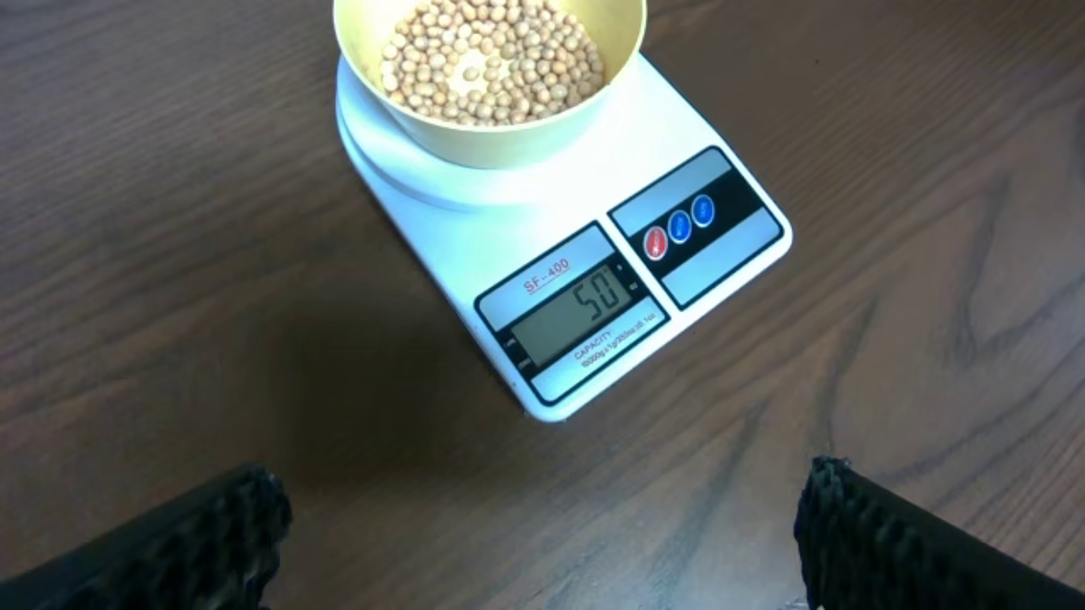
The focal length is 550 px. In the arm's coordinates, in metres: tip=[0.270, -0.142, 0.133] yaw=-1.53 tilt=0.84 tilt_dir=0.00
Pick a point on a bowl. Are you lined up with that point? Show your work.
Bowl: pixel (514, 144)
Going straight down, the gripper lands at: (529, 515)
Offset right in the image ≈ -0.010 m
Offset up in the image ≈ 0.135 m
Image right, in the arm's axes = (cos(yaw), sin(yaw)) = (cos(-1.53), sin(-1.53)) = (0.041, -0.999)
Image up, in the arm's axes = (-sin(yaw), cos(yaw)) = (0.999, 0.041)
Move = offset right × image right + offset up × image up = -0.010 × (0.041, -0.999) + 0.135 × (0.999, 0.041) = (0.134, 0.016) m
Goal = tip + move = (0.270, -0.142) + (0.134, 0.016) = (0.404, -0.126) m
Distance to move = √(0.134² + 0.016²) = 0.135 m
Lined up (within 0.02 m)? 0.135 ≥ 0.02, so no
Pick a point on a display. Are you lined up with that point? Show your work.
Display: pixel (594, 299)
Going straight down, the gripper lands at: (529, 515)
Offset right in the image ≈ 0.026 m
Offset up in the image ≈ 0.088 m
Image right, in the arm's axes = (cos(yaw), sin(yaw)) = (cos(-1.53), sin(-1.53)) = (0.041, -0.999)
Image up, in the arm's axes = (-sin(yaw), cos(yaw)) = (0.999, 0.041)
Move = offset right × image right + offset up × image up = 0.026 × (0.041, -0.999) + 0.088 × (0.999, 0.041) = (0.089, -0.022) m
Goal = tip + move = (0.270, -0.142) + (0.089, -0.022) = (0.359, -0.164) m
Distance to move = √(0.089² + (-0.022)²) = 0.092 m
Lined up (within 0.02 m)? 0.092 ≥ 0.02, so no
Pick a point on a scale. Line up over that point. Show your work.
Scale: pixel (585, 248)
Going straight down, the gripper lands at: (529, 515)
Offset right in the image ≈ 0.023 m
Offset up in the image ≈ 0.111 m
Image right, in the arm's axes = (cos(yaw), sin(yaw)) = (cos(-1.53), sin(-1.53)) = (0.041, -0.999)
Image up, in the arm's axes = (-sin(yaw), cos(yaw)) = (0.999, 0.041)
Move = offset right × image right + offset up × image up = 0.023 × (0.041, -0.999) + 0.111 × (0.999, 0.041) = (0.112, -0.018) m
Goal = tip + move = (0.270, -0.142) + (0.112, -0.018) = (0.382, -0.160) m
Distance to move = √(0.112² + (-0.018)²) = 0.113 m
Lined up to begin with (within 0.02 m)? 0.113 ≥ 0.02, so no
